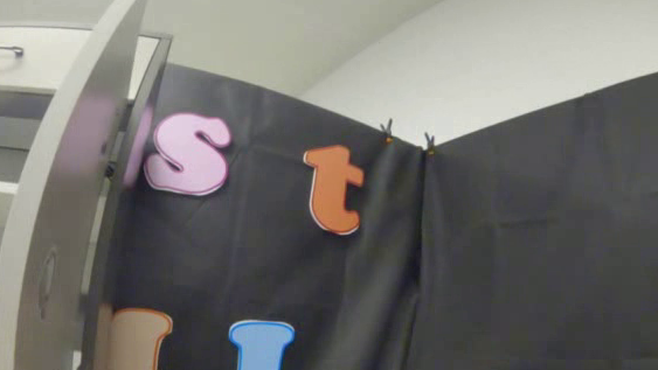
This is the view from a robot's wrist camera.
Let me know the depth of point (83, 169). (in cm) 25.8 centimetres
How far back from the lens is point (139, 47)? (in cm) 49.7 centimetres
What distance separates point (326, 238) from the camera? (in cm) 91.4 centimetres
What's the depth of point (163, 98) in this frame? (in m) 0.853 metres
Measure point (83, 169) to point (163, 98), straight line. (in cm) 67.2 centimetres
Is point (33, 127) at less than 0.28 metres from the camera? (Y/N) N
